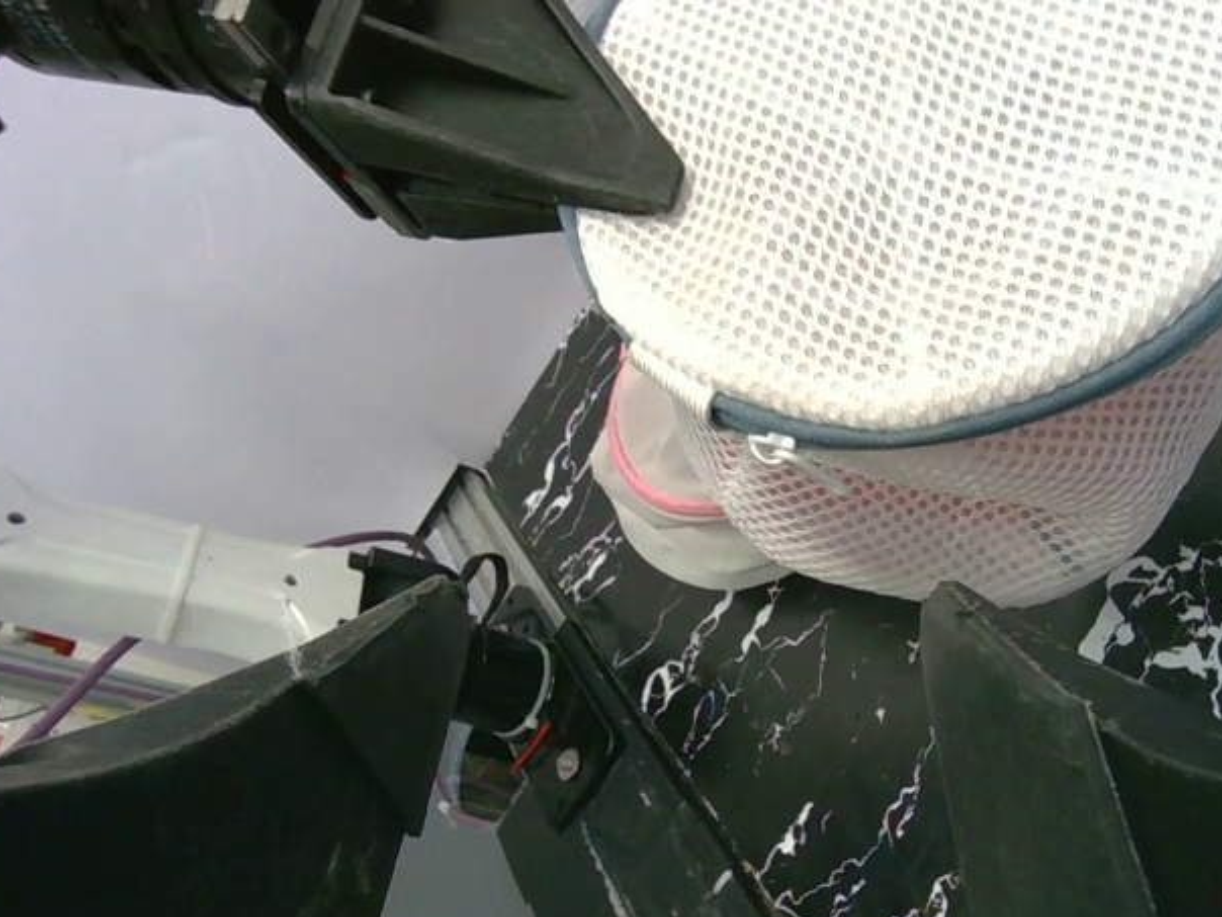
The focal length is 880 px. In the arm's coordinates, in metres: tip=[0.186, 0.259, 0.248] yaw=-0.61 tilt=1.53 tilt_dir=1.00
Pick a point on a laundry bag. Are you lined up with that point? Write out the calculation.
Laundry bag: pixel (937, 302)
Where the gripper would land if lowered straight down: (1200, 850)
Gap right in the image ≈ 0.044 m (as if seen from straight overhead; perspective puts the point's pixel left of the landing spot)
Gap up in the image ≈ 0.060 m
Image right, in the arm's axes = (cos(yaw), sin(yaw)) = (cos(-0.61), sin(-0.61)) = (0.820, -0.573)
Image up, in the arm's axes = (-sin(yaw), cos(yaw)) = (0.573, 0.820)
Move = gap right * image right + gap up * image up = 0.044 * (0.820, -0.573) + 0.060 * (0.573, 0.820) = (0.070, 0.024) m
Goal = tip + move = (0.186, 0.259) + (0.070, 0.024) = (0.256, 0.283) m
Length of the move = sqrt(0.070^2 + 0.024^2) = 0.074 m
Lined up (within 0.02 m)? 0.074 >= 0.02, so no
